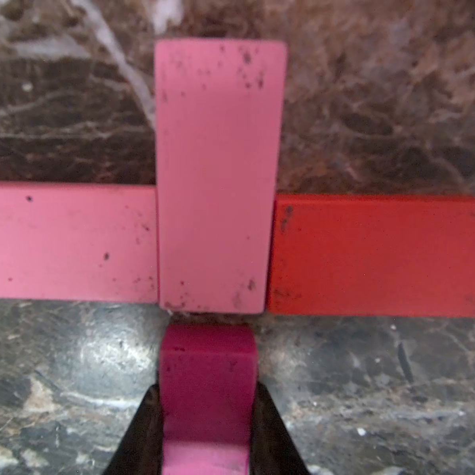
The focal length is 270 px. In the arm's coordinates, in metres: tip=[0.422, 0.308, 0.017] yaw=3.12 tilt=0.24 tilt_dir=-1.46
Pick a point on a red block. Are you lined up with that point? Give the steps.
Red block: pixel (394, 257)
Where the gripper would land: (204, 396)
Offset right in the picture: about 0.049 m
Offset up in the picture: about 0.052 m
Picture right, in the arm's axes = (cos(yaw), sin(yaw)) = (cos(3.12), sin(3.12)) = (-1.000, 0.022)
Picture up, in the arm's axes = (-sin(yaw), cos(yaw)) = (-0.022, -1.000)
Move = offset right * picture right + offset up * picture up = 0.049 * (-1.000, 0.022) + 0.052 * (-0.022, -1.000) = (-0.050, -0.051) m
Target = tip + move = (0.422, 0.308) + (-0.050, -0.051) = (0.372, 0.257) m
Distance to move = sqrt((-0.050)^2 + (-0.051)^2) = 0.071 m
Lined up (within 0.02 m)? 0.071 >= 0.02, so no
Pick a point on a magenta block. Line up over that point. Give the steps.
Magenta block: pixel (207, 358)
Where the gripper would land: (204, 396)
Offset right in the picture: about 0.002 m
Offset up in the picture: about 0.023 m
Picture right, in the arm's axes = (cos(yaw), sin(yaw)) = (cos(3.12), sin(3.12)) = (-1.000, 0.022)
Picture up, in the arm's axes = (-sin(yaw), cos(yaw)) = (-0.022, -1.000)
Move = offset right * picture right + offset up * picture up = 0.002 * (-1.000, 0.022) + 0.023 * (-0.022, -1.000) = (-0.003, -0.023) m
Target = tip + move = (0.422, 0.308) + (-0.003, -0.023) = (0.419, 0.285) m
Distance to move = sqrt((-0.003)^2 + (-0.023)^2) = 0.023 m
Lined up before moving (within 0.02 m)? 0.023 >= 0.02, so no
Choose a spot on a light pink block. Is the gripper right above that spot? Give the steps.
Light pink block: pixel (219, 172)
Where the gripper would land: (204, 396)
Offset right in the picture: about 0.003 m
Offset up in the picture: about 0.071 m
Picture right, in the arm's axes = (cos(yaw), sin(yaw)) = (cos(3.12), sin(3.12)) = (-1.000, 0.022)
Picture up, in the arm's axes = (-sin(yaw), cos(yaw)) = (-0.022, -1.000)
Move = offset right * picture right + offset up * picture up = 0.003 * (-1.000, 0.022) + 0.071 * (-0.022, -1.000) = (-0.005, -0.071) m
Target = tip + move = (0.422, 0.308) + (-0.005, -0.071) = (0.417, 0.237) m
Distance to move = sqrt((-0.005)^2 + (-0.071)^2) = 0.071 m
Lined up (within 0.02 m)? 0.071 >= 0.02, so no
